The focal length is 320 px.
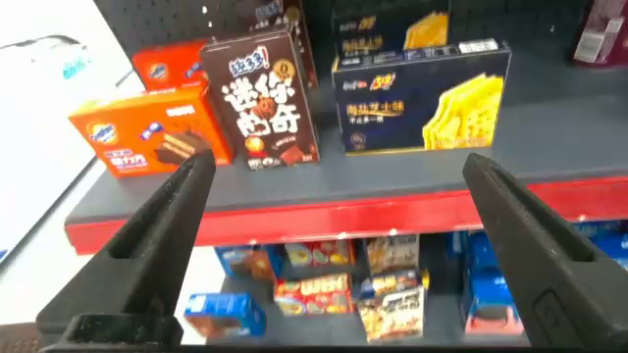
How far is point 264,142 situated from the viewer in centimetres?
36.1

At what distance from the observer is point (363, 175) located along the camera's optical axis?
1.154 ft

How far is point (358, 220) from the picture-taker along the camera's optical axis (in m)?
0.334

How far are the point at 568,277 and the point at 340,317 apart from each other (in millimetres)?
620

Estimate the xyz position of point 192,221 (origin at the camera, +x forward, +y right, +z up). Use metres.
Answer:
(0.101, -0.037, -0.013)

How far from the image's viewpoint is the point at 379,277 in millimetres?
529

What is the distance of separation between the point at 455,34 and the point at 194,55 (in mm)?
396

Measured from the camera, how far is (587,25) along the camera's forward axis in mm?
397

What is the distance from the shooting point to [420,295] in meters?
0.516

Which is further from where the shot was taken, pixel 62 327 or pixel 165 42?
pixel 165 42

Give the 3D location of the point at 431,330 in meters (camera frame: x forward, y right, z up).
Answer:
(0.604, 0.225, -0.283)

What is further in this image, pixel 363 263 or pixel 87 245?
pixel 363 263

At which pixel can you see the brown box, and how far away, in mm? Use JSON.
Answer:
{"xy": [261, 98], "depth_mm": 325}

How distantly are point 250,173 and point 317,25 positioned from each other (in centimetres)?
26.1

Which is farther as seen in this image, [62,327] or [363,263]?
[363,263]

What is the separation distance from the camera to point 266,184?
1.215 ft

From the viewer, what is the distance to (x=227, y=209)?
1.178 ft
